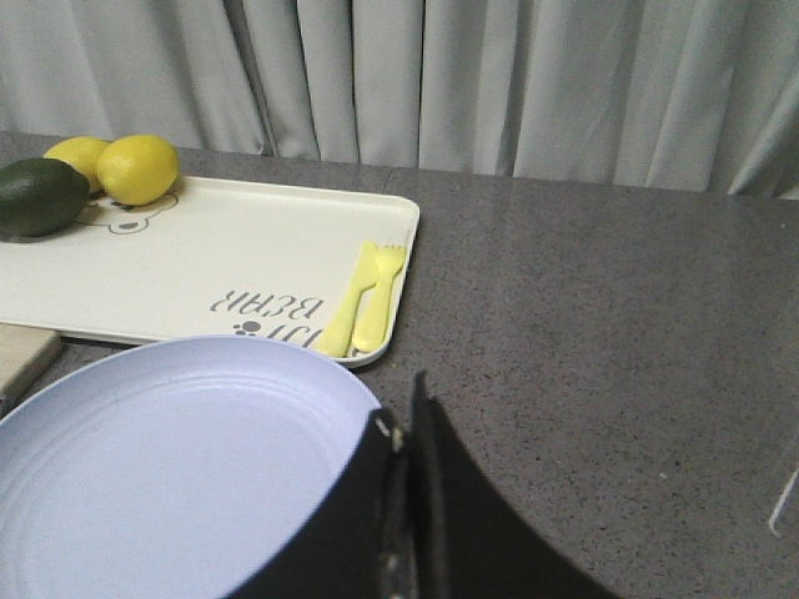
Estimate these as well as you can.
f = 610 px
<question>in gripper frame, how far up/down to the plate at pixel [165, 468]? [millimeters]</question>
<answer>The gripper should go 150 millimeters down.</answer>
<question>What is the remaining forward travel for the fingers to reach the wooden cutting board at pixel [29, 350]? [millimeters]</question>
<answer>273 millimeters forward.</answer>
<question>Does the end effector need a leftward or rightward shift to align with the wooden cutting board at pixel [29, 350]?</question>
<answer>Should be left.</answer>
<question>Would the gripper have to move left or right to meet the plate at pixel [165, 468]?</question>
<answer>Easy: left.</answer>
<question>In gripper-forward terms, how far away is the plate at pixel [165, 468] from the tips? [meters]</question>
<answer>Something like 0.194 meters.</answer>
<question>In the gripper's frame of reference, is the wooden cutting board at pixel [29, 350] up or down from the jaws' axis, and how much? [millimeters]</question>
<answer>Shift 115 millimeters down.</answer>
